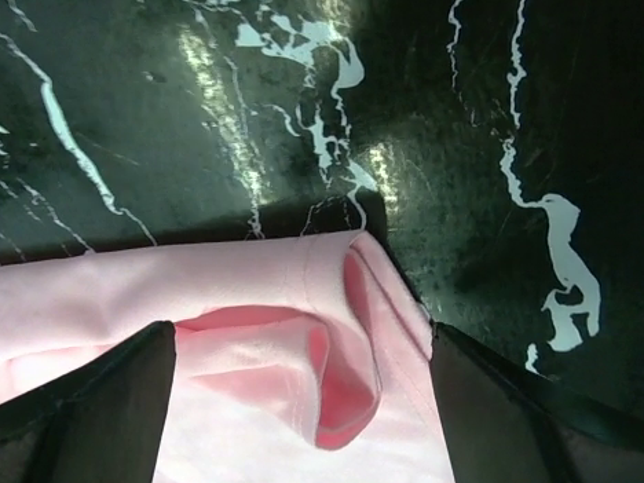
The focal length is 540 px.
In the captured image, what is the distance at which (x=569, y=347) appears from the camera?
0.489 ft

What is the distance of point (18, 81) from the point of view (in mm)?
165

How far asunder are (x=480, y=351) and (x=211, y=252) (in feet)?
0.281

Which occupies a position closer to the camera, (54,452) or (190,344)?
(54,452)

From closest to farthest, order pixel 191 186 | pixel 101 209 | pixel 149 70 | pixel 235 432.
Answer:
pixel 149 70 → pixel 191 186 → pixel 101 209 → pixel 235 432

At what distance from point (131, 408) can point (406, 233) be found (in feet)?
0.265

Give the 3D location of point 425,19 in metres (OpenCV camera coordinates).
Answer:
(0.020, -0.044, 0.109)

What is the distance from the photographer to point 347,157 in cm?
13.7

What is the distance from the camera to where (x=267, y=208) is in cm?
15.9

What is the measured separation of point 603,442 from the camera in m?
0.068

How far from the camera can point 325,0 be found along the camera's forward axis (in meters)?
0.114

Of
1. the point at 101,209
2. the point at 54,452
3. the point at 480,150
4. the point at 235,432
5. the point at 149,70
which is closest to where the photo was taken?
the point at 54,452

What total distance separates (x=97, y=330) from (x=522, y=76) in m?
0.171

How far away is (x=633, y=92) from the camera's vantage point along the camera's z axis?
103 mm

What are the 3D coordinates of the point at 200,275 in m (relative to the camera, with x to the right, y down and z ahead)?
(-0.037, 0.011, 0.164)

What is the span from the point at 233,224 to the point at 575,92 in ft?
0.335

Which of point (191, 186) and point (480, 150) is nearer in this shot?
point (480, 150)

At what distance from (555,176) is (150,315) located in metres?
0.135

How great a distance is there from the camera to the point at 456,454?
0.123m

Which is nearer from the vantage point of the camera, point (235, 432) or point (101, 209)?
point (101, 209)

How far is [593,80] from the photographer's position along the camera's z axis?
104 millimetres

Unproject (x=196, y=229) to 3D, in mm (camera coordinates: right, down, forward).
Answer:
(-42, -4, 178)
